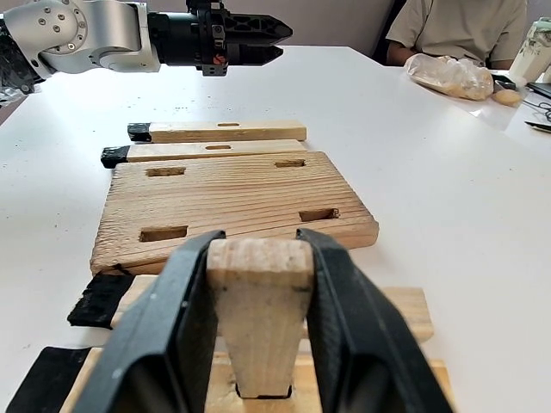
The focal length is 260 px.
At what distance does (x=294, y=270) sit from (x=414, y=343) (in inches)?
1.24

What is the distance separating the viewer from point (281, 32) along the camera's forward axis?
27.7 cm

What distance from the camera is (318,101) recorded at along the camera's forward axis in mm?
465

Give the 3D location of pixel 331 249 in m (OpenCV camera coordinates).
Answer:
(0.019, 0.008, 0.076)

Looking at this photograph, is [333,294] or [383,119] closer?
[333,294]

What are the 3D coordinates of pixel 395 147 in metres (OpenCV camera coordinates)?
(0.178, -0.103, 0.362)

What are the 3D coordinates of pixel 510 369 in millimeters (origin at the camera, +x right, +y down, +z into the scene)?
(156, 94, 164)

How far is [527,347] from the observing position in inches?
6.88

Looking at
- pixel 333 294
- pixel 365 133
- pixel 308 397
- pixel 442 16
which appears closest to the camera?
pixel 333 294

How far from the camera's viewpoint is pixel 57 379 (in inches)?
5.29

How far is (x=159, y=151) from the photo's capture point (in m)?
0.286

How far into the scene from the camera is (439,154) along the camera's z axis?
13.97 inches

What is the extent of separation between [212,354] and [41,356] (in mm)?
129

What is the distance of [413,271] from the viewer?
21.4cm

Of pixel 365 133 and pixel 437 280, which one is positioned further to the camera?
pixel 365 133

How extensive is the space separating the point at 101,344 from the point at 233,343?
118mm

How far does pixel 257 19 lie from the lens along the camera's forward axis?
264 millimetres

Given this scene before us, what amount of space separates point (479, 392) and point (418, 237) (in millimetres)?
125

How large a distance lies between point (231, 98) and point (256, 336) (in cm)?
45.2

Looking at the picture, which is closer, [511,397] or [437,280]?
[511,397]

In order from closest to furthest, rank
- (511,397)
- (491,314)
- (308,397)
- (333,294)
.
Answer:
(333,294) → (308,397) → (511,397) → (491,314)

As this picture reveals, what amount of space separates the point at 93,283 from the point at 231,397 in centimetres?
12.1

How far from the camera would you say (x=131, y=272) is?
183 millimetres
